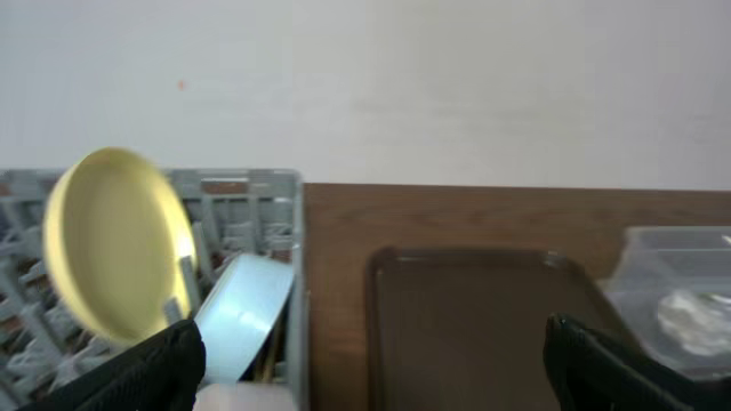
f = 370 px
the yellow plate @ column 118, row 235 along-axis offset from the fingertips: 225 mm.
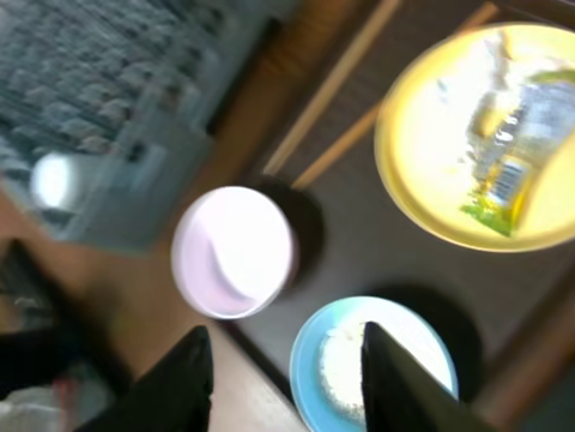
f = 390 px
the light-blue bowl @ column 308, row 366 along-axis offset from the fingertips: 171 mm.
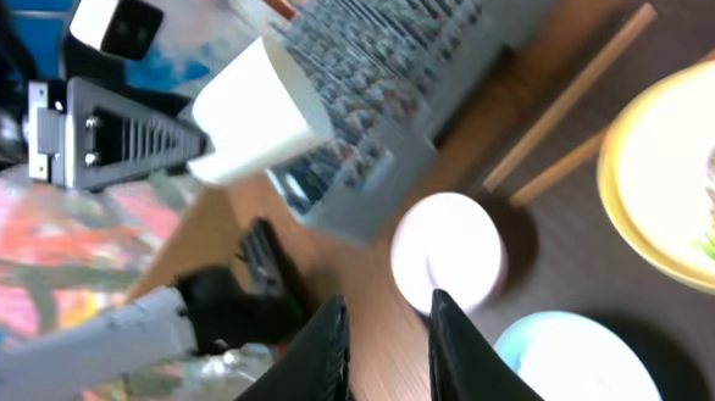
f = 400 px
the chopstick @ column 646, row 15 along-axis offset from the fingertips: 347 mm.
